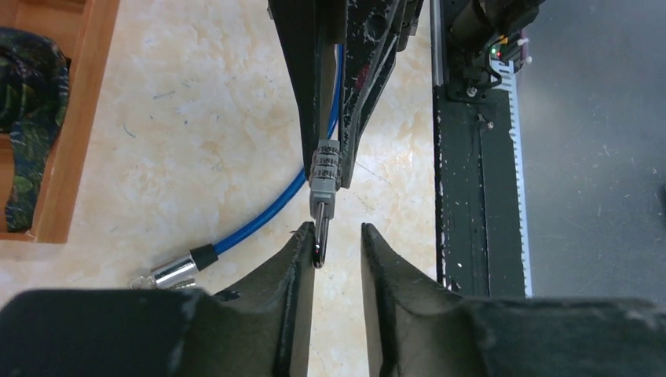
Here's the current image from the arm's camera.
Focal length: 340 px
<question>Give me the range from the camera to point (297, 60). Use centimetres.</question>
<answer>14 centimetres</answer>
<question>Compute the depth of point (360, 55) in camera coordinates. Use centimetres.</question>
<answer>13 centimetres</answer>
<question>i need the depth for point (259, 248)
Use centimetres.</question>
<answer>37 centimetres</answer>
<question>Need the closer of point (111, 279) and point (400, 219) to the camera.</question>
<answer>point (111, 279)</answer>
<question>What's the range from the camera to point (598, 239) (centimetres)?</question>
<answer>48 centimetres</answer>
<question>Point (467, 60) — depth (centimetres)?</question>
<answer>47 centimetres</answer>
<question>How far is point (259, 248) away from point (297, 60) (centimetres)?</question>
<answer>27 centimetres</answer>
